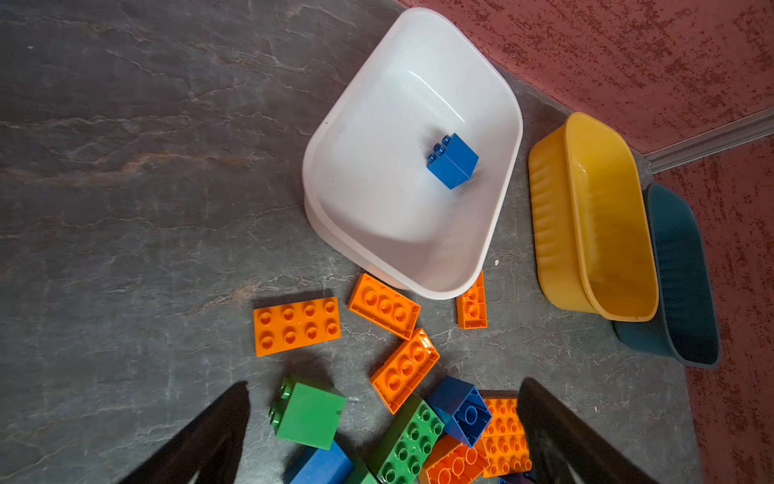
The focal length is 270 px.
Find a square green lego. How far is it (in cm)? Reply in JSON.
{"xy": [304, 414], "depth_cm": 18.3}
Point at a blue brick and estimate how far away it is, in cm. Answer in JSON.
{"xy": [455, 400], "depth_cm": 23.0}
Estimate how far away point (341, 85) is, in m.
0.281
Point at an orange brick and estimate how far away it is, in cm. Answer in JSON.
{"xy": [296, 325], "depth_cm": 21.1}
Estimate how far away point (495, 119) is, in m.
0.311
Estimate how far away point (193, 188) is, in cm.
20.7
